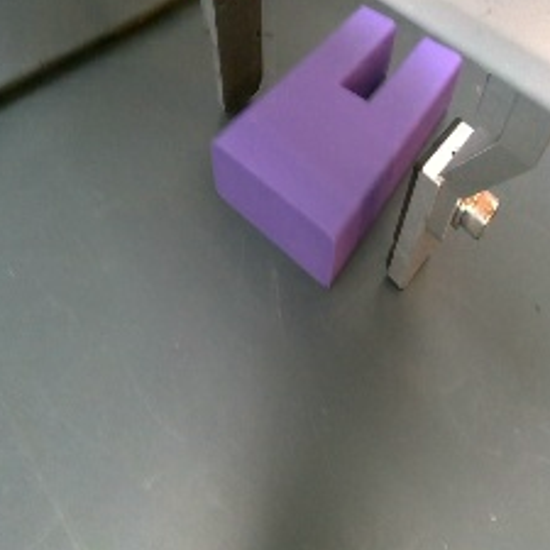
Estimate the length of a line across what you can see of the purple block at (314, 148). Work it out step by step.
True span ≈ 10.0 cm
Edge pixels: (262, 228), (395, 29)
Span in pixels = √((395 − 262)² + (228 − 29)²) = 239 px
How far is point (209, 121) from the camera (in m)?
0.168
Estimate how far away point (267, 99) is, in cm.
14.4
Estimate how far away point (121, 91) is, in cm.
17.6
